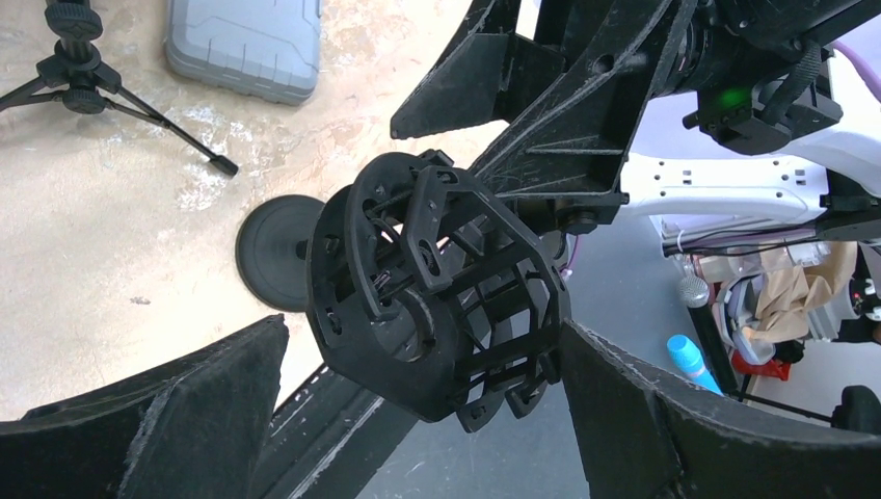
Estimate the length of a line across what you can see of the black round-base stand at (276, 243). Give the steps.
Actual size ~ 9.9 cm
Edge pixels: (266, 304), (284, 196)
Size in pixels = sqrt((284 - 266)**2 + (304 - 196)**2) = 109 px
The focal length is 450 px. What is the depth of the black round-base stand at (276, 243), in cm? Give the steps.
Distance from the camera = focal length * actual size / size in pixels = 450 * 9.9 / 109 = 40.9 cm
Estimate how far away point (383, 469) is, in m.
0.433
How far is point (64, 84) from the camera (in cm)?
30.5
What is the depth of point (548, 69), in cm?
23.8
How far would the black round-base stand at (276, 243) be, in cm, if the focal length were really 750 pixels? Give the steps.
Distance from the camera = focal length * actual size / size in pixels = 750 * 9.9 / 109 = 68.1 cm
